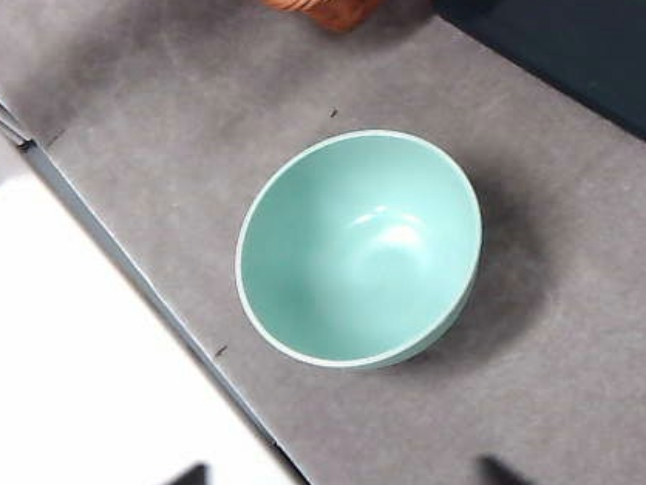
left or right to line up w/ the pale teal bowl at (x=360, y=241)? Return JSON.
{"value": "right"}
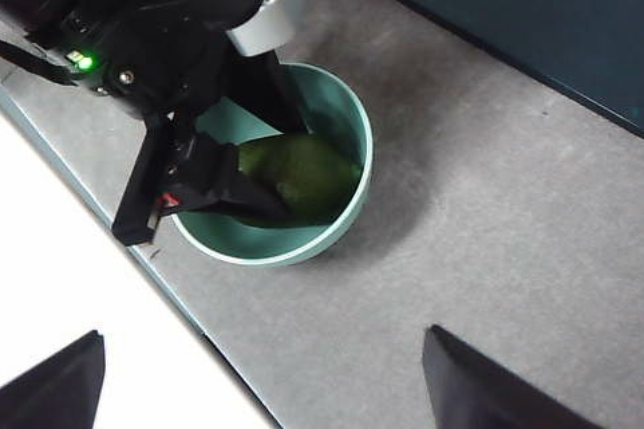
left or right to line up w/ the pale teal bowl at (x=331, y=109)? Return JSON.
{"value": "right"}
